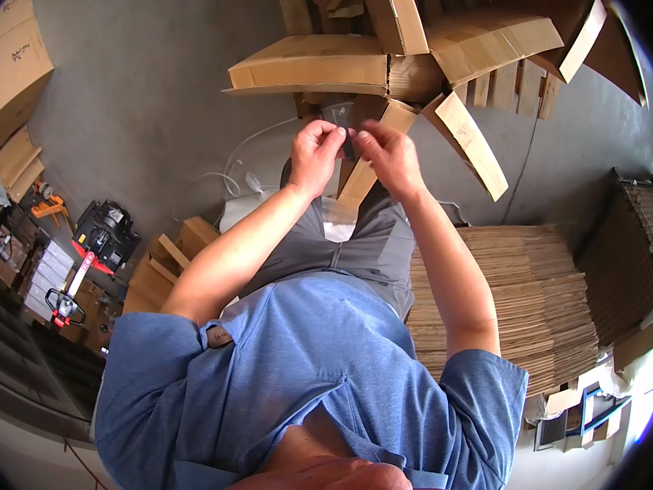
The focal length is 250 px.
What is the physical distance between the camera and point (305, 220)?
648 mm

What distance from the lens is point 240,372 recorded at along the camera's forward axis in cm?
20.6

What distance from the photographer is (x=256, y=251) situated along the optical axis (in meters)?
0.37

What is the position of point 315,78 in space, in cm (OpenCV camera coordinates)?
(-1.4, -29.5, 37.4)

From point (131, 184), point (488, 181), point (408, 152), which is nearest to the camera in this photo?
point (408, 152)

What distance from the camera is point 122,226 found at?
1632 mm

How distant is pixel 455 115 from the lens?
0.38m

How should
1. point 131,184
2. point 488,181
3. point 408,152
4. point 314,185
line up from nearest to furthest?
point 408,152
point 314,185
point 488,181
point 131,184

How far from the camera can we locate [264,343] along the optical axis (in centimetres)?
24.0

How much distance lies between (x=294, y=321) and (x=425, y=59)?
1.543ft

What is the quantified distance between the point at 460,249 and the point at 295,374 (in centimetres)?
27.6

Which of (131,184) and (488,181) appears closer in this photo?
(488,181)

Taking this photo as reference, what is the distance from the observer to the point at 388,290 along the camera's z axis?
0.54 meters

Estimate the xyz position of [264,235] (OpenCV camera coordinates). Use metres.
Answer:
(-0.093, -0.014, 0.367)

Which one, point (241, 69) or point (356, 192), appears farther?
point (356, 192)

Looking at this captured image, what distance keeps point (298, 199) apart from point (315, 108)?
28.77 inches

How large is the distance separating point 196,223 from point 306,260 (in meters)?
1.24

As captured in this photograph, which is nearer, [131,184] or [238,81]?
[238,81]

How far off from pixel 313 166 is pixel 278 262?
26.6cm

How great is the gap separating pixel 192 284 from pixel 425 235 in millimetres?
340

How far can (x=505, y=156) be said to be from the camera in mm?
913

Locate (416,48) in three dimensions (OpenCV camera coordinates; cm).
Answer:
(16.2, -33.0, 31.0)

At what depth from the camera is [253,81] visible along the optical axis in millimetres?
388
